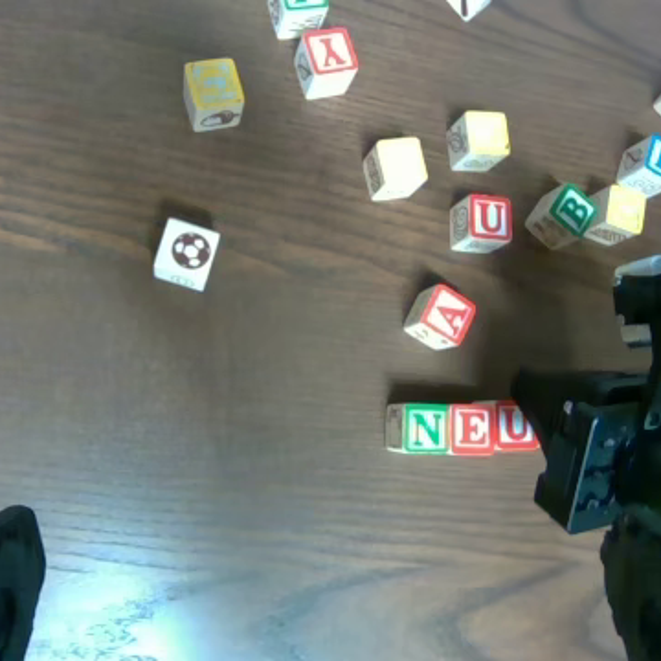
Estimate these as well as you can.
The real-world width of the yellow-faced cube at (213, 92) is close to 34 mm.
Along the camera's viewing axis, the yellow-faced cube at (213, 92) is 355 mm out.
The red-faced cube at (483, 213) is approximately 39 mm in width.
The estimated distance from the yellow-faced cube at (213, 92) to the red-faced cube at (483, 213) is 186 mm.
